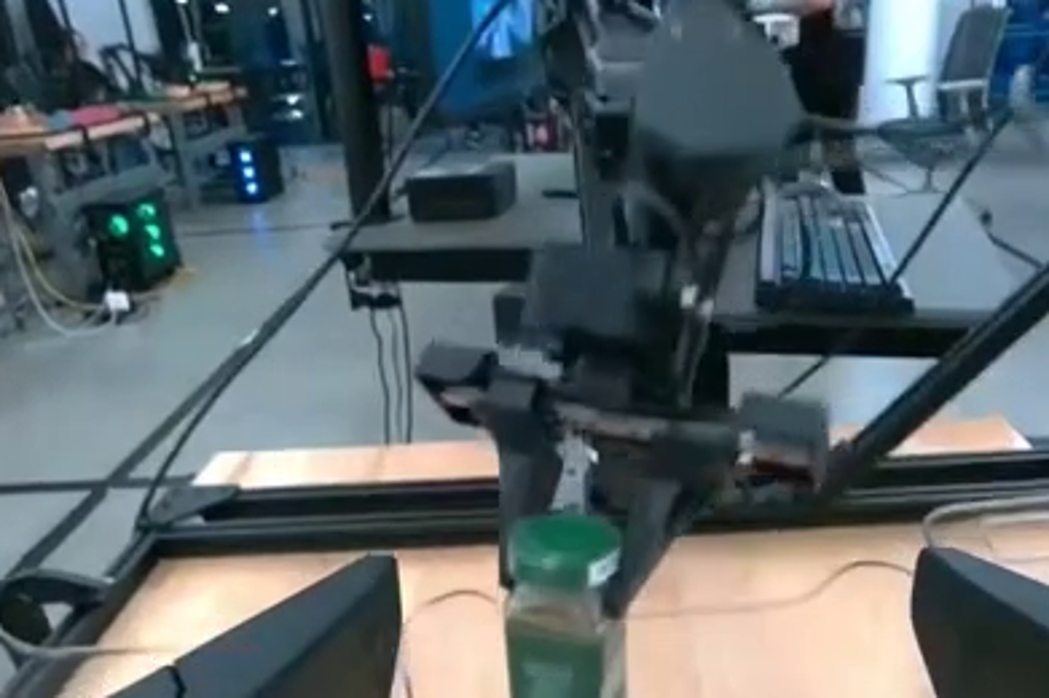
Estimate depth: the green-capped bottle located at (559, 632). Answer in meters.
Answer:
About 0.334 m.
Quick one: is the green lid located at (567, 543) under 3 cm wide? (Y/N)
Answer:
N.
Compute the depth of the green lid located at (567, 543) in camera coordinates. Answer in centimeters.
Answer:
About 33.5 cm.
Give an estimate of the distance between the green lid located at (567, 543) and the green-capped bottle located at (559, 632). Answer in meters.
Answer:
About 0.034 m.
